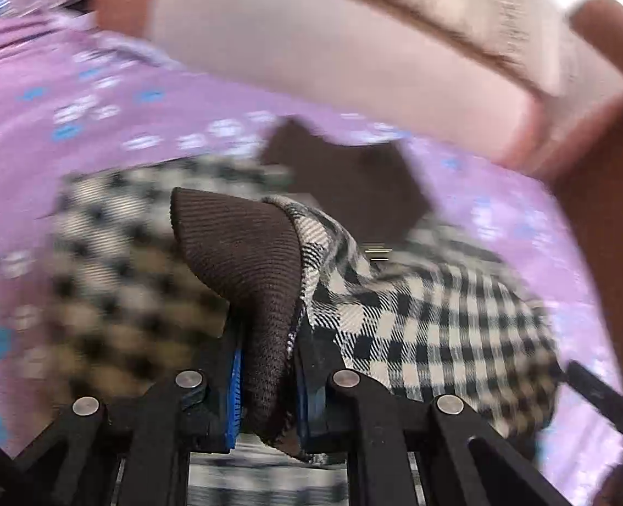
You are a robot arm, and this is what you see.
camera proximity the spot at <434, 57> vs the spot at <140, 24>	the spot at <140, 24>
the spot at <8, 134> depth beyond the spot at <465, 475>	13.9 centimetres
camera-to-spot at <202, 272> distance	11.1 centimetres
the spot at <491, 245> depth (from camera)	37.9 centimetres
